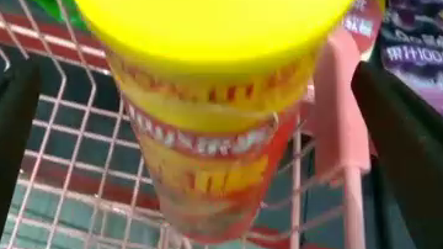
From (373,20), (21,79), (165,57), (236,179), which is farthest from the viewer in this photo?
(373,20)

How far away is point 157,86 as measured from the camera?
94 mm

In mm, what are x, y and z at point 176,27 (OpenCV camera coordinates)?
(-10, -20, 83)

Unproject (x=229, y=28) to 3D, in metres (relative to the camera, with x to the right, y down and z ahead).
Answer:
(0.001, -0.020, 0.083)

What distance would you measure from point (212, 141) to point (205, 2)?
42 mm

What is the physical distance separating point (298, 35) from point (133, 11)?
3.5cm

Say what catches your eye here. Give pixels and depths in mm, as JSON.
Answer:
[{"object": "can", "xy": [213, 23], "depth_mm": 84}]

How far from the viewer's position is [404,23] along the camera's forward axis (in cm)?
50.4

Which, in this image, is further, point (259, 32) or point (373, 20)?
point (373, 20)

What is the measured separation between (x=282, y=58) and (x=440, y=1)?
522 millimetres

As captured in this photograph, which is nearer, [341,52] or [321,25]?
[321,25]

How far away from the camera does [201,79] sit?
8.7 cm

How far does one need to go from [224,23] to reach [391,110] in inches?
2.15

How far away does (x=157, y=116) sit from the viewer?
0.11 metres

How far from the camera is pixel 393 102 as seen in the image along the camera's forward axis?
0.368 ft

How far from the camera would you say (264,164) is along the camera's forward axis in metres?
0.14

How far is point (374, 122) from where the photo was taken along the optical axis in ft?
0.40

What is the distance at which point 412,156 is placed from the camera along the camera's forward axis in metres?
0.10
